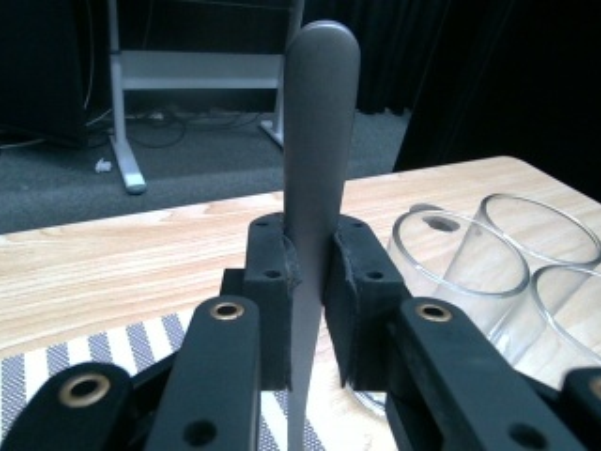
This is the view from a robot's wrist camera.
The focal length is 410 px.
Please report the distance between the lens and the flat grey metal utensil handle at pixel (320,141). In m, please. Just the number.
0.09
Please report the distance between the lens and the spot at pixel (218,175). In m, please. Just the number.
1.73
Please report the distance between the lens and the spot at pixel (275,141). In m, please. Just the number.
2.15
Please report the distance between the lens and the spot at pixel (301,74). In m, please. Just the number.
0.08
Please report the distance between the lens and the spot at pixel (220,179). In m, please. Just the number.
1.71
Please report the distance between the lens and the spot at pixel (87,205). In m, please. Just the number.
1.39
